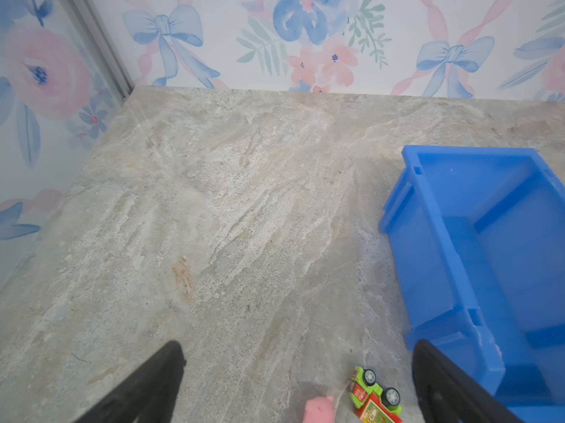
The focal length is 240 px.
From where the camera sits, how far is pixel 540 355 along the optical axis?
0.225 meters

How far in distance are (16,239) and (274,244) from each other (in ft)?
1.231

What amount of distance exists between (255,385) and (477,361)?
0.622ft

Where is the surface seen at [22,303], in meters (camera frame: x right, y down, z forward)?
(-0.294, 0.098, 0.288)

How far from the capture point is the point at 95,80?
49.4 cm

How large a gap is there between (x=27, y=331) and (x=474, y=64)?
2.634 ft

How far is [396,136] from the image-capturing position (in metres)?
0.429

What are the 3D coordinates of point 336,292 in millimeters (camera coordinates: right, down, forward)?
(65, 91, 278)

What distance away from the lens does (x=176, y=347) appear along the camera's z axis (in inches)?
3.60

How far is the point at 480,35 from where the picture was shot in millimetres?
432

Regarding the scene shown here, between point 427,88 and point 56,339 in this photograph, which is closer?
point 56,339

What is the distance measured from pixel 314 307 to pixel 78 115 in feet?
1.714

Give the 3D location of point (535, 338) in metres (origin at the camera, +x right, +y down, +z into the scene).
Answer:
(0.269, 0.126, 0.231)

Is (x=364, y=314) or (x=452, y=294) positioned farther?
(x=364, y=314)

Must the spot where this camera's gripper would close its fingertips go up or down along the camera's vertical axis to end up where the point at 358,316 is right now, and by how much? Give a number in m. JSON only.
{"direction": "down", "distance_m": 0.060}

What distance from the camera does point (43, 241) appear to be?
33.1 centimetres

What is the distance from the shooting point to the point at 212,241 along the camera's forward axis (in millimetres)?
321

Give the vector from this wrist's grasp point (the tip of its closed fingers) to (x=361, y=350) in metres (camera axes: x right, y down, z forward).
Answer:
(0.079, 0.086, 0.151)

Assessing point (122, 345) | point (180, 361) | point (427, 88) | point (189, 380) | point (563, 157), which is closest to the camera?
point (180, 361)

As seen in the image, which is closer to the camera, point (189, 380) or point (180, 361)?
point (180, 361)

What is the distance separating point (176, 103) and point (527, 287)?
2.008 feet

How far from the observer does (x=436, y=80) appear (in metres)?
0.492

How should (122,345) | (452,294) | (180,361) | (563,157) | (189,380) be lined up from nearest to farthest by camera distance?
(180,361)
(452,294)
(189,380)
(122,345)
(563,157)

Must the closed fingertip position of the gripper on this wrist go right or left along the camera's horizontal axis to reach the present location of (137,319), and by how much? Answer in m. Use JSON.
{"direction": "left", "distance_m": 0.165}

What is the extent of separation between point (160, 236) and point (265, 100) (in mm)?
324

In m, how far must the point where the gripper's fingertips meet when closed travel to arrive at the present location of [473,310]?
0.146

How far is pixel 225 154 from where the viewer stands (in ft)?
1.354
